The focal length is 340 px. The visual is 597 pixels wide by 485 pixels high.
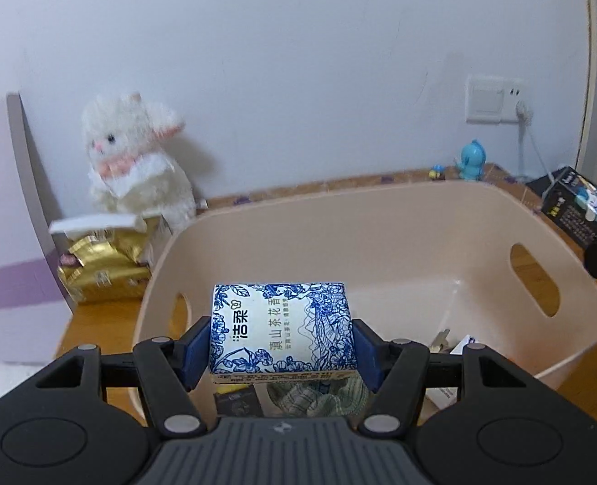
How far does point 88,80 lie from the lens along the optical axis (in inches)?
16.55

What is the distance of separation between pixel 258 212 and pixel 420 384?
0.753 feet

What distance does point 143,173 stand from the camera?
39.8 centimetres

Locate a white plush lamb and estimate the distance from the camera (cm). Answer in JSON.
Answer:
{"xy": [136, 165], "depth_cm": 40.0}

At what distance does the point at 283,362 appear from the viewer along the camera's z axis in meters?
0.130

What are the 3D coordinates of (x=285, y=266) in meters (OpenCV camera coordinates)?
(-0.013, 0.023, 0.319)

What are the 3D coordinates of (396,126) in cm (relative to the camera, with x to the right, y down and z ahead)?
(17.1, -19.9, 54.8)

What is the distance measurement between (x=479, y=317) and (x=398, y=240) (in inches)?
4.49

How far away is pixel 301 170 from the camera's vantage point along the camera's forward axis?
22.42 inches

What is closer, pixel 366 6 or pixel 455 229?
pixel 455 229

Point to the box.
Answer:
(583,215)

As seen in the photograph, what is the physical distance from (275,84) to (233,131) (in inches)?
3.99

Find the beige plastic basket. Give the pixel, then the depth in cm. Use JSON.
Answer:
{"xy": [396, 210], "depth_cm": 30.0}

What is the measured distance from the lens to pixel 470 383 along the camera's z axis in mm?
73

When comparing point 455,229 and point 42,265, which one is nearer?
point 455,229

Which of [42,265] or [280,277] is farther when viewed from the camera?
[42,265]

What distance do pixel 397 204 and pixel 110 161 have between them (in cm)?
36.0

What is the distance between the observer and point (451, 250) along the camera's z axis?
1.064 feet

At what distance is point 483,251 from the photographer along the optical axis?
0.302m

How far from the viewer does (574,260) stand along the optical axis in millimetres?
184

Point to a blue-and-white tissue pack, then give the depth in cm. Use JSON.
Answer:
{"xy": [281, 327], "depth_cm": 13.8}
